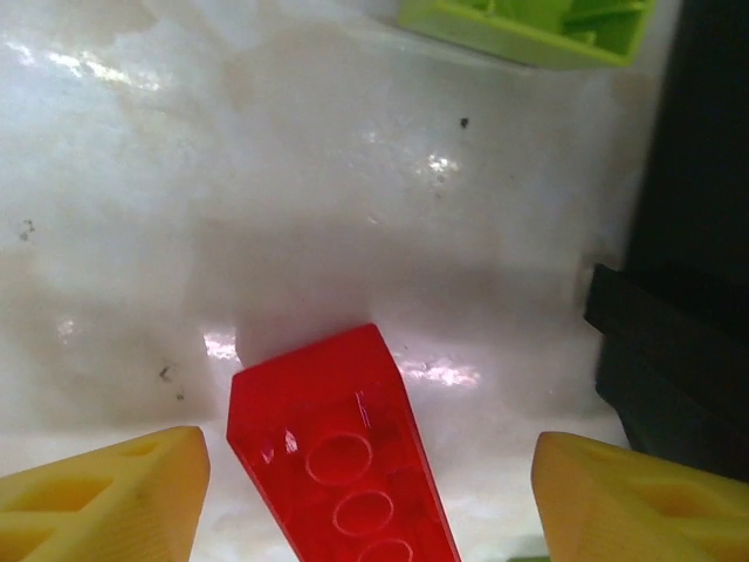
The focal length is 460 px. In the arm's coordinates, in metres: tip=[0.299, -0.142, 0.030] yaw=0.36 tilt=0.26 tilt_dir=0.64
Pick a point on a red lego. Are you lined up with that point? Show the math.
Red lego: at (323, 433)
Going straight down, the gripper lands at: (370, 453)
Error right in the picture ~ -0.010 m
Error up in the picture ~ 0.010 m
Picture right, in the arm's axes = (cos(yaw), sin(yaw)) = (cos(0.36), sin(0.36)) = (0.936, 0.352)
Picture up, in the arm's axes = (-sin(yaw), cos(yaw)) = (-0.352, 0.936)
Move = error right * picture right + error up * picture up = -0.010 * (0.936, 0.352) + 0.010 * (-0.352, 0.936) = (-0.013, 0.006) m
Goal = tip + move = (0.299, -0.142) + (-0.013, 0.006) = (0.286, -0.136) m
Distance to move = sqrt((-0.013)**2 + 0.006**2) = 0.014 m
Lined up (within 0.02 m)? 0.014 < 0.02, so yes
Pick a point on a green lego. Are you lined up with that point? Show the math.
Green lego: at (581, 29)
Going straight down, the gripper lands at: (370, 453)
Error right in the picture ~ 0.036 m
Error up in the picture ~ 0.077 m
Picture right, in the arm's axes = (cos(yaw), sin(yaw)) = (cos(0.36), sin(0.36)) = (0.936, 0.352)
Picture up, in the arm's axes = (-sin(yaw), cos(yaw)) = (-0.352, 0.936)
Move = error right * picture right + error up * picture up = 0.036 * (0.936, 0.352) + 0.077 * (-0.352, 0.936) = (0.007, 0.085) m
Goal = tip + move = (0.299, -0.142) + (0.007, 0.085) = (0.306, -0.057) m
Distance to move = sqrt(0.007**2 + 0.085**2) = 0.085 m
Lined up (within 0.02 m)? 0.085 >= 0.02, so no
